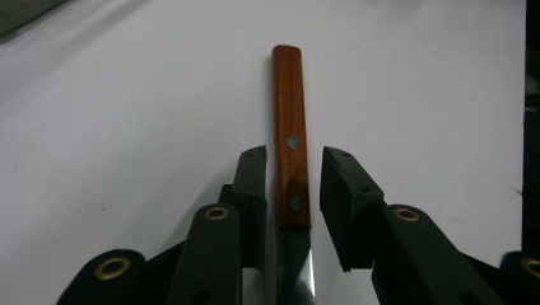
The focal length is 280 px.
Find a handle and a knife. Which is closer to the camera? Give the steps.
Handle: at (289, 120), depth ≈ 11.1 cm
Knife: at (294, 264), depth ≈ 8.5 cm
Compare the depths: 8.5 < 11.1
Closer: knife
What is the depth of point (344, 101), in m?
0.149
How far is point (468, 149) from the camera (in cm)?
14.6
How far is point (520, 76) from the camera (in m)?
0.179
